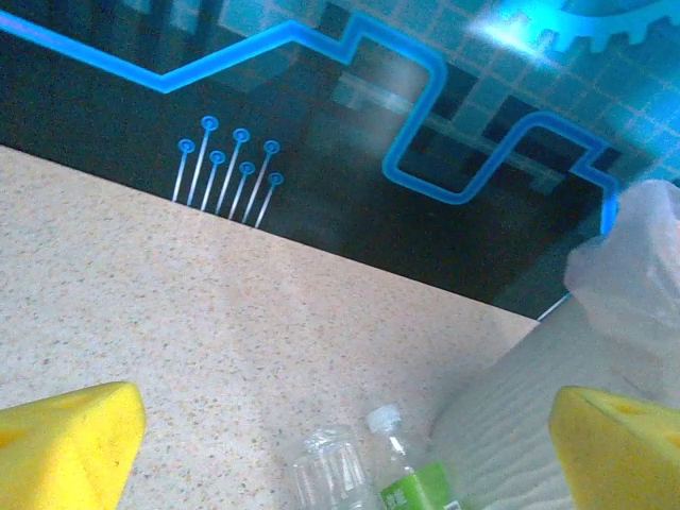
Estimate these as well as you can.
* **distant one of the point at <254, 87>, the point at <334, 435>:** The point at <254, 87>.
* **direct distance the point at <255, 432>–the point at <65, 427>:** 338 millimetres.
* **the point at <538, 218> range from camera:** 561 millimetres.
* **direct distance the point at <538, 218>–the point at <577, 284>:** 269 millimetres.
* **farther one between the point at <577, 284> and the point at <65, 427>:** The point at <577, 284>.
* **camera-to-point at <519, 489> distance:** 317 millimetres.
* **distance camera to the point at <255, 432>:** 379 millimetres.
